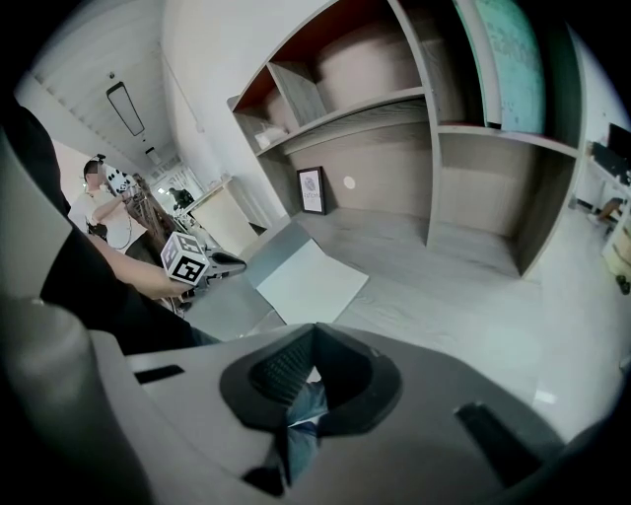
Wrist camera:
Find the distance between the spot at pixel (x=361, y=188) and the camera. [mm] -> 502
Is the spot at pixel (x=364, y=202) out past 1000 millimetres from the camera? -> no
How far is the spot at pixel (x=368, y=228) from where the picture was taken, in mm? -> 473
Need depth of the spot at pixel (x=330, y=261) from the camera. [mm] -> 421
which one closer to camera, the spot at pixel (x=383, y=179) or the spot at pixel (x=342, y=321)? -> spot at pixel (x=342, y=321)
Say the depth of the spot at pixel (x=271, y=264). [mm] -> 422
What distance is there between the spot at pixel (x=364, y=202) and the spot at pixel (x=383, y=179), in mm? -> 128
